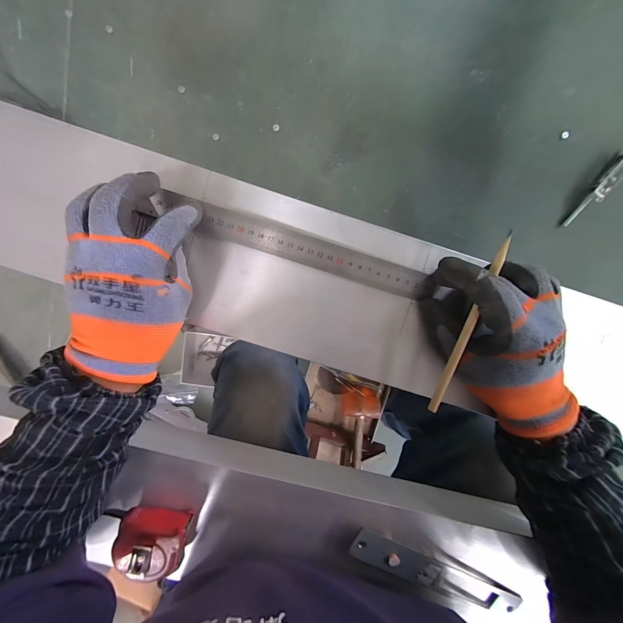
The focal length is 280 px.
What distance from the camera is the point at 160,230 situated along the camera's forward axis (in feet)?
0.70

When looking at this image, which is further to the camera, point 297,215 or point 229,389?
point 229,389

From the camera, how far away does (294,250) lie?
0.896ft

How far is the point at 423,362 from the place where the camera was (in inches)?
12.41

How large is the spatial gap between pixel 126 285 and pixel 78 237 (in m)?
0.05

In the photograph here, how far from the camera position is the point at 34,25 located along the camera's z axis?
78.1cm

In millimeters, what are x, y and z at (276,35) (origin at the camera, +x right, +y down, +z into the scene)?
(-99, -769, 780)

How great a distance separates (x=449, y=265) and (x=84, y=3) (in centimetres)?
122.5

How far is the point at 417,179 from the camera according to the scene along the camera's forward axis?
825mm

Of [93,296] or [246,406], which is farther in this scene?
[246,406]

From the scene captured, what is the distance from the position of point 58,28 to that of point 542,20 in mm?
1342

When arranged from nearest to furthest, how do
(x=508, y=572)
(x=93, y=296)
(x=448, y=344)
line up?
(x=93, y=296) < (x=448, y=344) < (x=508, y=572)

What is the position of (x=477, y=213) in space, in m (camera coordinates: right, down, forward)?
(0.485, -0.285, 0.816)

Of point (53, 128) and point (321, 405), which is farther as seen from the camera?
point (321, 405)

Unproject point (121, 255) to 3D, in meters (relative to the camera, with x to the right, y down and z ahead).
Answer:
(-0.135, -0.040, 0.199)

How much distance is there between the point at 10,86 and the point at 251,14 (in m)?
0.70

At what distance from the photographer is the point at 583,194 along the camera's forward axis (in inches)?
32.28

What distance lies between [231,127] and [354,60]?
1.273 feet

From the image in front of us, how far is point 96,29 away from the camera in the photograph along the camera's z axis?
0.78 m

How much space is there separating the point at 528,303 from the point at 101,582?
1.418ft

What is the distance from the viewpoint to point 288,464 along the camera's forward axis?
1.082ft

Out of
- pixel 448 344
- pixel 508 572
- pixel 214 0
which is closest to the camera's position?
pixel 448 344

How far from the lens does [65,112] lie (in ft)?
2.65
